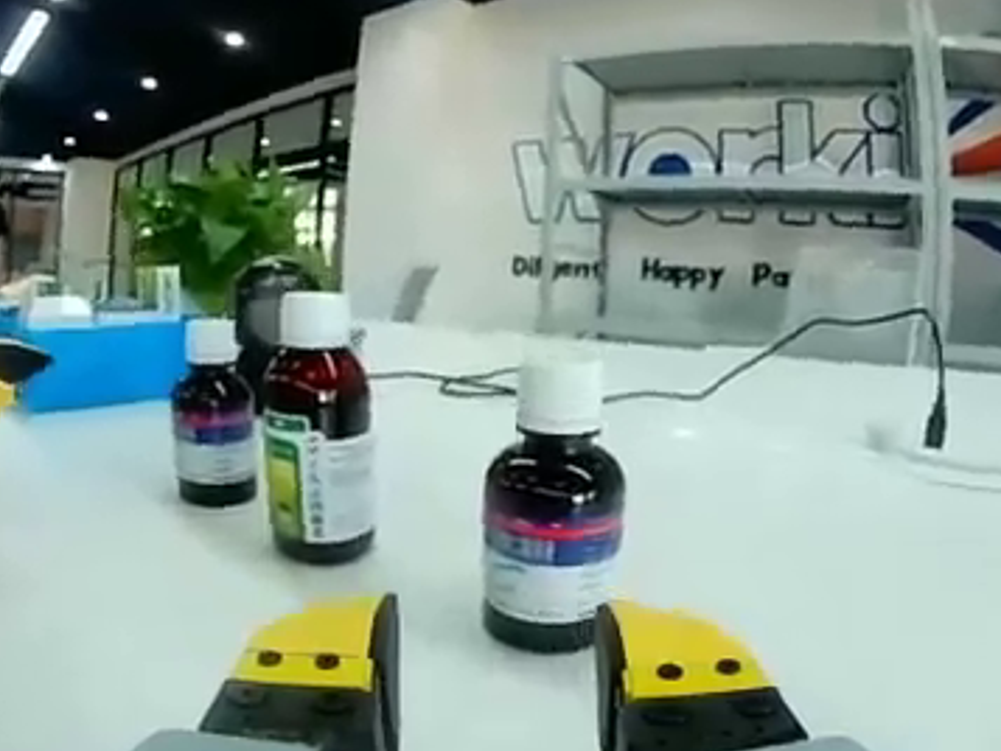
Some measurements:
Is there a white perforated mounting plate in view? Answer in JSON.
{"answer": false}
